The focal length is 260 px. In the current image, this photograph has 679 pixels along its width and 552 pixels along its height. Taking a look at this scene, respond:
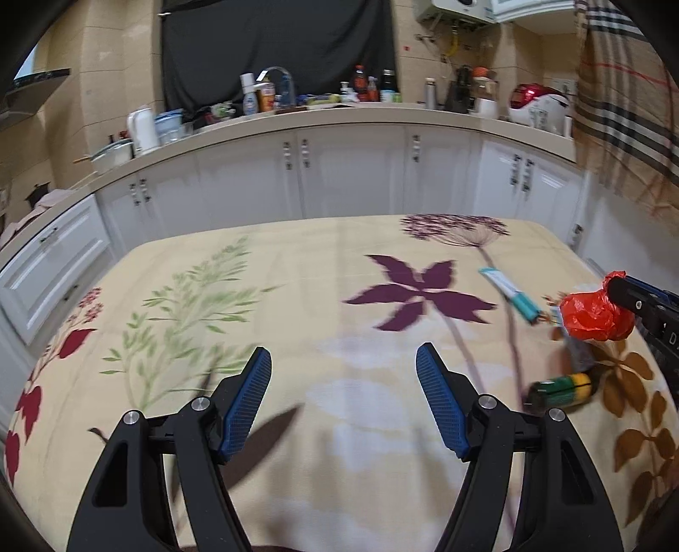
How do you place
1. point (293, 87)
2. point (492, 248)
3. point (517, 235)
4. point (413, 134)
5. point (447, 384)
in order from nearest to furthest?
point (447, 384) → point (492, 248) → point (517, 235) → point (413, 134) → point (293, 87)

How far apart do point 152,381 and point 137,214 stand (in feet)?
4.095

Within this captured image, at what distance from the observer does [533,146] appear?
59.6 centimetres

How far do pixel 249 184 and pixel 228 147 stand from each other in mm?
186

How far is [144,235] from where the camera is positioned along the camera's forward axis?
102.9 centimetres

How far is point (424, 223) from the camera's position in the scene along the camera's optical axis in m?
0.351

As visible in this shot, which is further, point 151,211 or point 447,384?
point 151,211

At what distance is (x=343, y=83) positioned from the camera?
119.9cm

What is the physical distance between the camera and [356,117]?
0.830 meters

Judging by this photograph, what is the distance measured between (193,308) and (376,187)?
952mm

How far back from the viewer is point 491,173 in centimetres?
89.1

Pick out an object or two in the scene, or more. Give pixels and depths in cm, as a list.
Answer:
- table (255, 306): 23.5 cm

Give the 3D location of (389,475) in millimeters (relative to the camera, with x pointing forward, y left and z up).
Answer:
(115, -26, -107)

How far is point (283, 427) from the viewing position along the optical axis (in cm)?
14.2

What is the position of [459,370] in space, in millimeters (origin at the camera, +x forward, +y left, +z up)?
(168, -84, -62)

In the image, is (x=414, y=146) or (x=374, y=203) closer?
(x=414, y=146)

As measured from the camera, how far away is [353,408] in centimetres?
15.3

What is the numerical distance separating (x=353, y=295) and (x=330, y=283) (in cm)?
3.0
